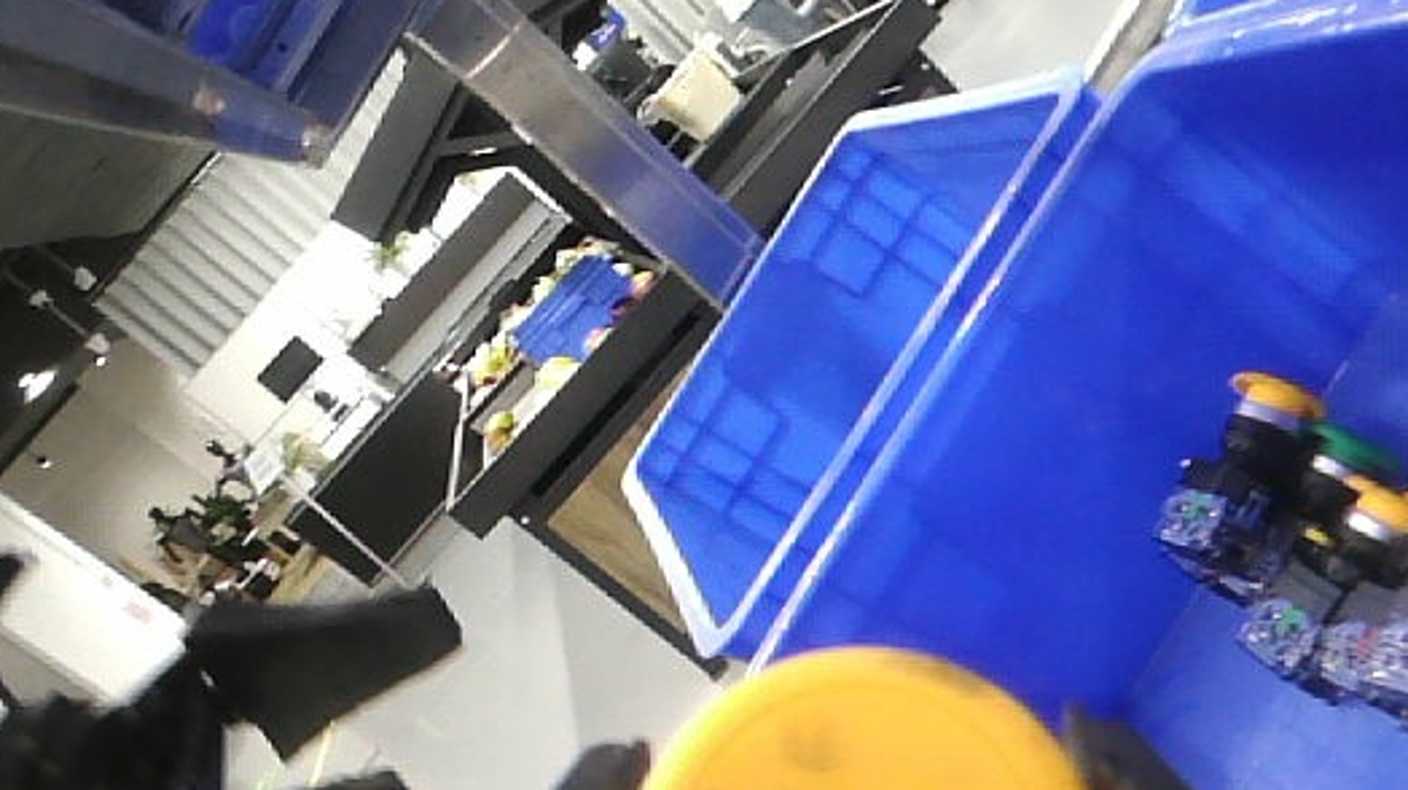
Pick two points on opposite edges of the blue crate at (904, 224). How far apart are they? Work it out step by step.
Real span ≈ 31.7 cm
Edge pixels: (672, 587), (985, 92)
Span in pixels = √((985 − 672)² + (587 − 92)²) = 586 px
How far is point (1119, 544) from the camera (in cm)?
57.9
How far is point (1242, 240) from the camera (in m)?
0.564
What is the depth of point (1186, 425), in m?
0.575
